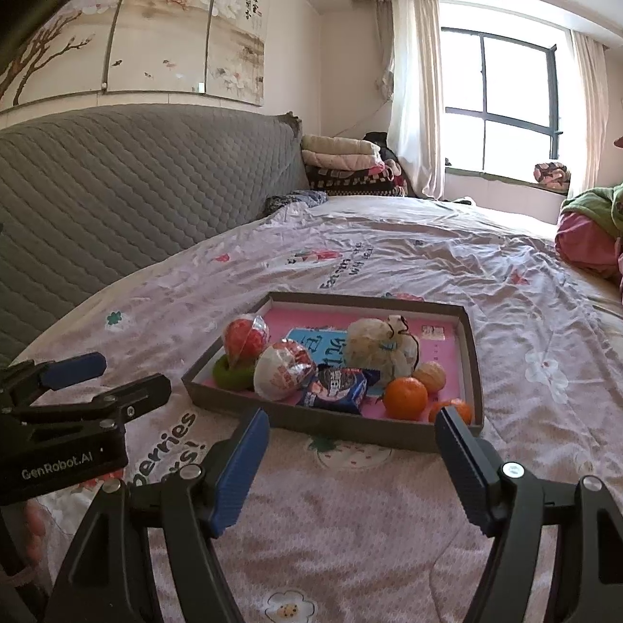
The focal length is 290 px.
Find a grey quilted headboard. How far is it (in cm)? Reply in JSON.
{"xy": [134, 176], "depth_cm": 60.6}
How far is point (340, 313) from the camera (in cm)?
45.1
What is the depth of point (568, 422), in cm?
24.5
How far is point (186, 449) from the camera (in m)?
0.239
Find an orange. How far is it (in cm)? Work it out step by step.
Location: (405, 397)
Opposite edges: (382, 398), (427, 398)
Span in the image = 427 - 382 = 45 px
True span ~ 4.1 cm
Depth = focal length * true span / span in the image = 290 * 4.1 / 45 = 26.4 cm
